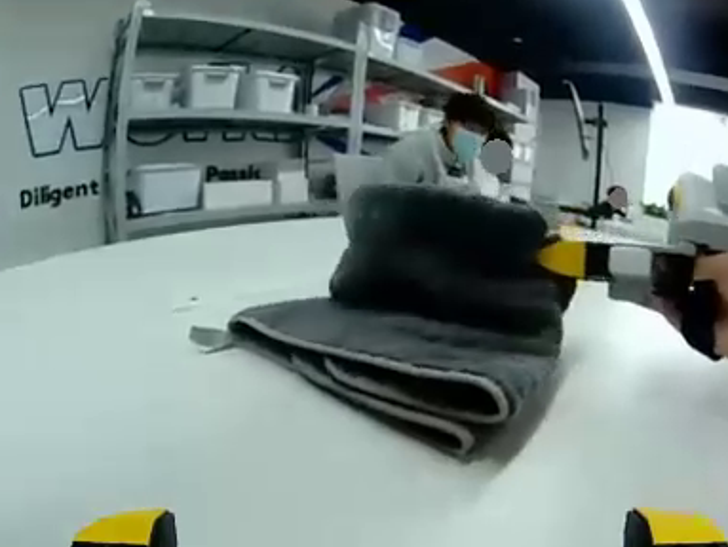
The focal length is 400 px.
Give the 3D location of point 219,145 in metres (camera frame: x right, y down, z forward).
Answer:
(-1.006, -0.919, 2.601)

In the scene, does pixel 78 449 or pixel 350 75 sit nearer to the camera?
pixel 78 449

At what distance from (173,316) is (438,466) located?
0.297 metres

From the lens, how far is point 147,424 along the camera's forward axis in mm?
190

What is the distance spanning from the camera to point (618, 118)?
4.859 metres

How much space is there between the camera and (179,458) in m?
0.166

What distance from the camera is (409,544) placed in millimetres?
124

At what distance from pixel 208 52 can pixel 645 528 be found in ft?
9.707

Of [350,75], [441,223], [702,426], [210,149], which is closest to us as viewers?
[702,426]

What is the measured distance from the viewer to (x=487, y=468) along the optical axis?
16.7 centimetres

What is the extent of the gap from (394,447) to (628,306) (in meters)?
0.441

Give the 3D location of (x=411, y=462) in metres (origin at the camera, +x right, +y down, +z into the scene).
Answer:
(0.022, 0.088, 0.173)

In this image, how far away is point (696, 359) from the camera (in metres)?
0.291

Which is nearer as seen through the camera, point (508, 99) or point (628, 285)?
point (628, 285)

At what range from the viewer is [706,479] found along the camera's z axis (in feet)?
0.446

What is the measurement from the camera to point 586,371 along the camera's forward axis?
26.9 centimetres

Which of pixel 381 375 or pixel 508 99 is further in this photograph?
pixel 508 99

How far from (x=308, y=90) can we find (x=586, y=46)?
332.7 cm

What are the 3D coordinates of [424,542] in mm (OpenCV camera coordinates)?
(22, 99, 125)

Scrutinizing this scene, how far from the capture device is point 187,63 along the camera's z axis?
2.220 metres

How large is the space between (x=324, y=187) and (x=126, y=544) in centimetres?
317.0

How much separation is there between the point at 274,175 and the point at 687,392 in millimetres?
2672

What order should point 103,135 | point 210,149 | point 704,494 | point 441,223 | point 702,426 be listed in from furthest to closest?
point 210,149, point 103,135, point 441,223, point 702,426, point 704,494
